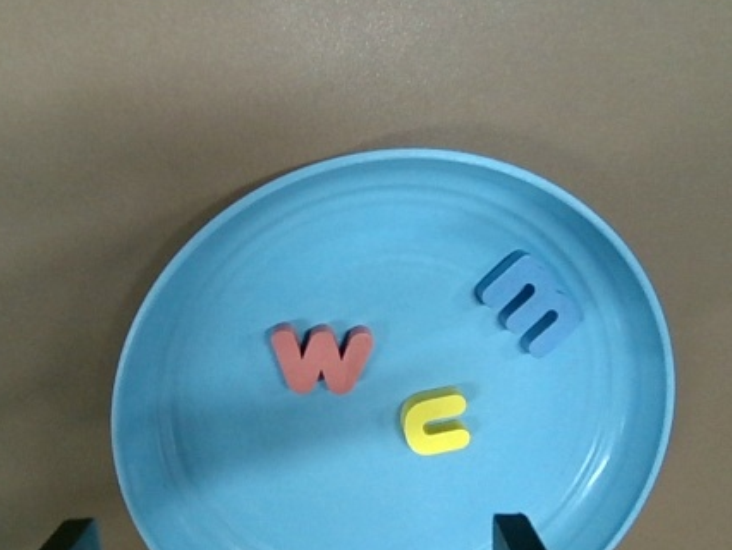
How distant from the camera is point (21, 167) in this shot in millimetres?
214

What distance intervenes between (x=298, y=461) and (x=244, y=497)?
0.081 feet

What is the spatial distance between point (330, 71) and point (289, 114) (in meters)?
0.019

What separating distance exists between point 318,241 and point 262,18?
74 mm

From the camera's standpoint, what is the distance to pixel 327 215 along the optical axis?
0.728ft

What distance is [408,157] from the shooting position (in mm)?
203

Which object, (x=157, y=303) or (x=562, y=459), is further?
(x=562, y=459)

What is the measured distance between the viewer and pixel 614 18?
0.226 meters

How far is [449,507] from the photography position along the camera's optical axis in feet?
0.860

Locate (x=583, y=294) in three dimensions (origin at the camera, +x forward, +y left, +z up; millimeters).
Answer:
(240, -77, -7)

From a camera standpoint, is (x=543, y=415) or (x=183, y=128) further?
(x=543, y=415)

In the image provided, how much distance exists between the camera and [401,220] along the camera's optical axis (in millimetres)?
228

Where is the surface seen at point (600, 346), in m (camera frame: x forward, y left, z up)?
(0.246, -0.086, -0.026)

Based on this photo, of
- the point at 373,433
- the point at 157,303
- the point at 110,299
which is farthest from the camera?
the point at 373,433

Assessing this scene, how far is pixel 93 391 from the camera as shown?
237mm

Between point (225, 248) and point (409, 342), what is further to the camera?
point (409, 342)

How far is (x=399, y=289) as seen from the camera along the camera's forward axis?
9.33 inches

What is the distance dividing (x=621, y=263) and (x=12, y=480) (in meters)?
0.232

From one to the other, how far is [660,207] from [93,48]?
203 millimetres

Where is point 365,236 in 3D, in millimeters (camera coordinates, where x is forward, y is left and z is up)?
(229, 0, 13)

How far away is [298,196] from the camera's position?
21.1cm

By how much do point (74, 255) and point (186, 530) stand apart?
107mm

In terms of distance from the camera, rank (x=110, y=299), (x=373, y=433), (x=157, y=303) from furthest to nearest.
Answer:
(x=373, y=433) → (x=110, y=299) → (x=157, y=303)
